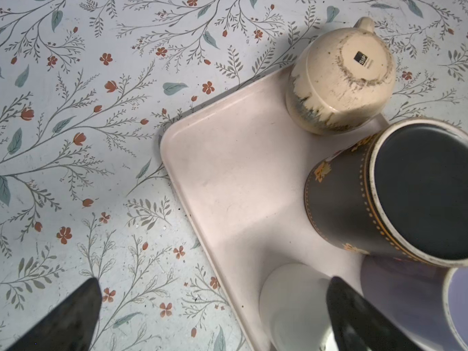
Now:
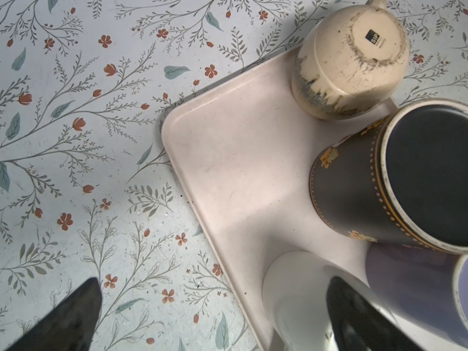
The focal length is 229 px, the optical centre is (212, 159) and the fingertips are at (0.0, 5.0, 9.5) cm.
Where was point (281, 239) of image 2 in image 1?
[277, 252]
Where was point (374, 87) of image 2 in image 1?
[363, 105]
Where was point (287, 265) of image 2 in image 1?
[284, 277]
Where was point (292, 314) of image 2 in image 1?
[288, 327]
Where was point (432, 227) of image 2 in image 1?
[420, 241]
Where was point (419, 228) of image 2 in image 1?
[407, 242]
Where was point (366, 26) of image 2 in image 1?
[354, 48]
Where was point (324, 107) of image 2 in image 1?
[317, 123]
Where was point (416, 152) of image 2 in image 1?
[403, 169]
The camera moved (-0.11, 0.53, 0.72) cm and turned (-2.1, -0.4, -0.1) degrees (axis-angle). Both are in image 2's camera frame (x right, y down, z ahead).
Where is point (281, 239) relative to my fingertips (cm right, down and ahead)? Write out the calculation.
In image 1: (277, 252)
Lens distortion: small
Without the rotation = (277, 252) rotated by (2.1, 0.4, 0.1) degrees = (278, 243)
Disparity in y = 243 − 239 = 4 px, too small to triangulate
Estimated depth ≈ 25.3 cm
Right of the camera ≈ 7.6 cm
Down from the camera ≈ 8.3 cm
Offset = (right, down, depth) − fingertips = (7.6, 8.3, 25.3) − (0.0, 5.0, 9.5) = (7.6, 3.3, 15.8) cm
Between the fingers? no
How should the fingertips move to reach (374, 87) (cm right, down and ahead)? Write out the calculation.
In image 1: (363, 105)
Lens distortion: small
Without the rotation = (363, 105) rotated by (2.1, 0.4, 0.1) degrees = (367, 96)
Disparity in y = 96 − 87 = 9 px, too small to triangulate
Estimated depth ≈ 20.7 cm
Right of the camera ≈ 14.7 cm
Down from the camera ≈ -6.1 cm
Offset = (right, down, depth) − fingertips = (14.7, -6.1, 20.7) − (0.0, 5.0, 9.5) = (14.7, -11.1, 11.2) cm
Between the fingers? no
